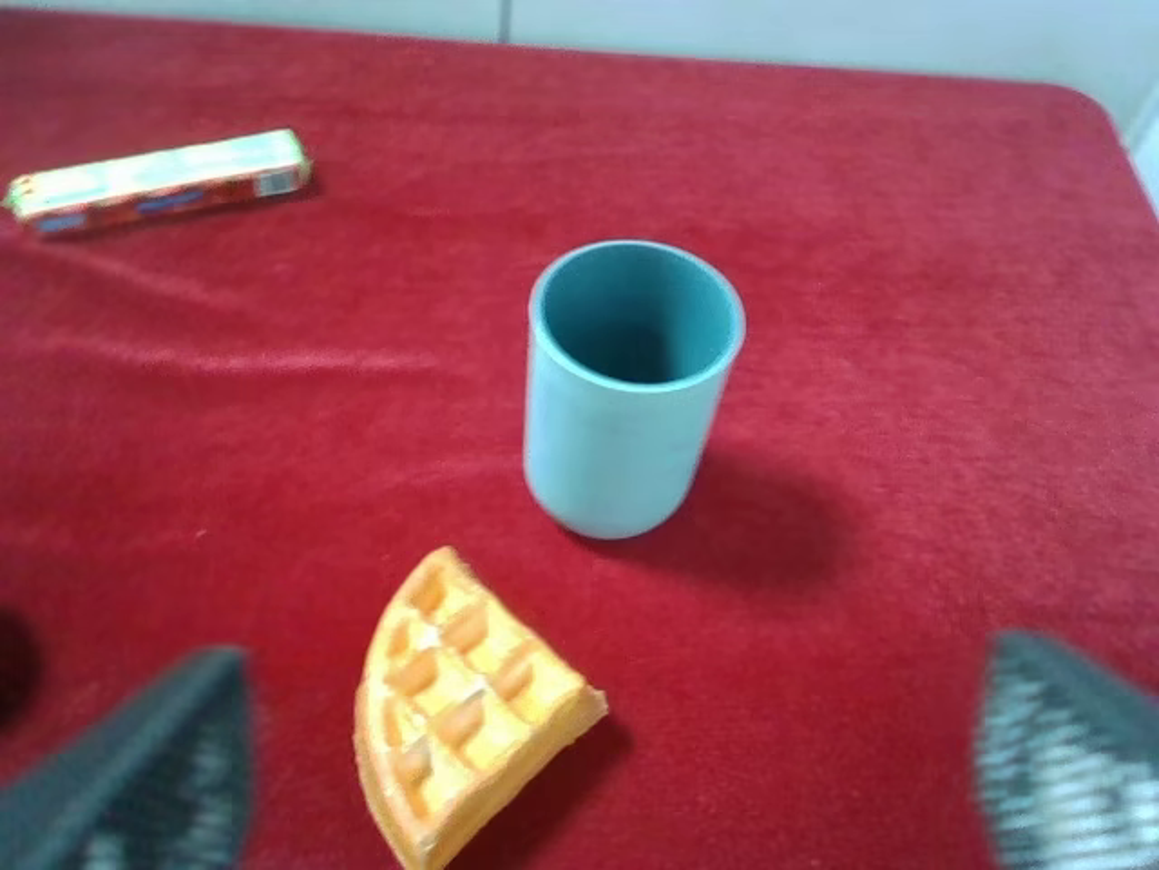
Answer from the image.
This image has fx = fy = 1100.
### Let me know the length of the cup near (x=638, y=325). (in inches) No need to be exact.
Roughly 4 inches.

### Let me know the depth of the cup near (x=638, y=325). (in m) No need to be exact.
Roughly 0.43 meters.

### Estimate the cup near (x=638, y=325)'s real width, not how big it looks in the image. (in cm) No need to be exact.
Roughly 7 centimeters.

